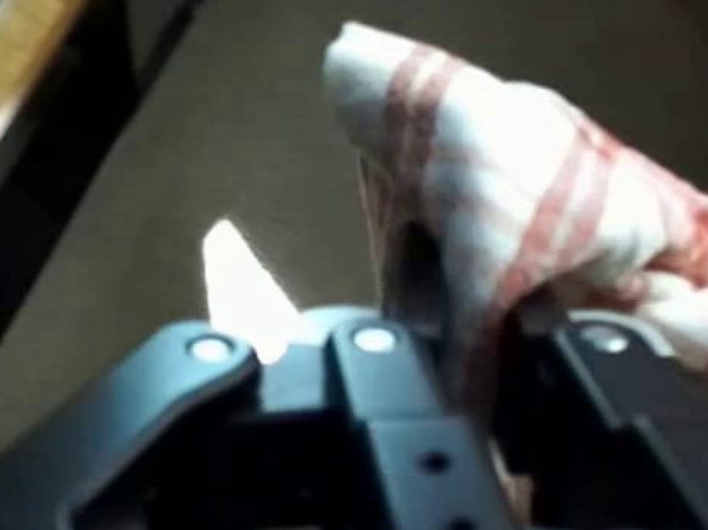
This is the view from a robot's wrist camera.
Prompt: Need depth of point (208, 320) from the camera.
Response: around 1124 millimeters

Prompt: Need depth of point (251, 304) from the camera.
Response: around 1131 millimeters

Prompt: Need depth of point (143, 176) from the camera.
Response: around 1112 millimeters

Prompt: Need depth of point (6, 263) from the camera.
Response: around 997 millimeters

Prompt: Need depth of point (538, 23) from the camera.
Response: around 1191 millimeters

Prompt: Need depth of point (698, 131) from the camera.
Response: around 1224 millimeters

